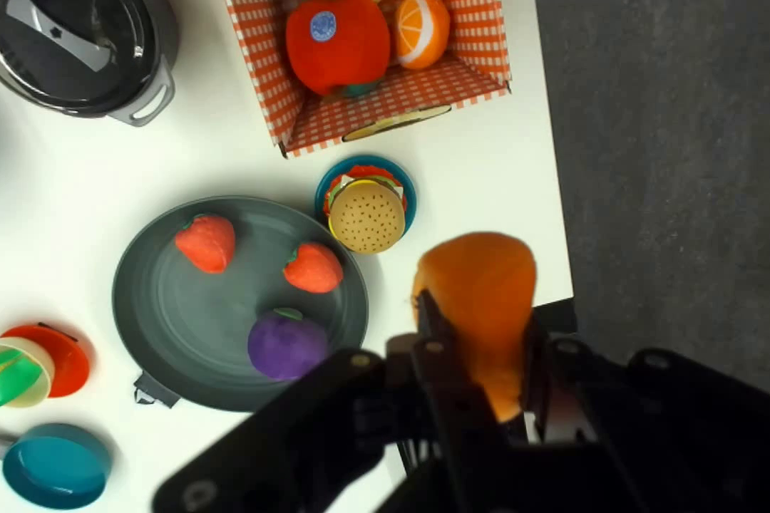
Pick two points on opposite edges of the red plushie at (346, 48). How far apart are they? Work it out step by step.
True size ≈ 7.9 cm
Endpoints: (286, 48), (391, 48)
Size in pixels = 391 - 286 = 105 px
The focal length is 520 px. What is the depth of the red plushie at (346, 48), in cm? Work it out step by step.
Distance = focal length * true size / size in pixels = 520 * 7.9 / 105 = 39.1 cm
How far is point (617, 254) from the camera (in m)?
1.463
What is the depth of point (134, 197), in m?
0.503
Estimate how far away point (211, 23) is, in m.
0.442
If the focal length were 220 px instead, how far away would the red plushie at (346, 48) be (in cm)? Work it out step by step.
Distance = focal length * true size / size in pixels = 220 * 7.9 / 105 = 16.6 cm
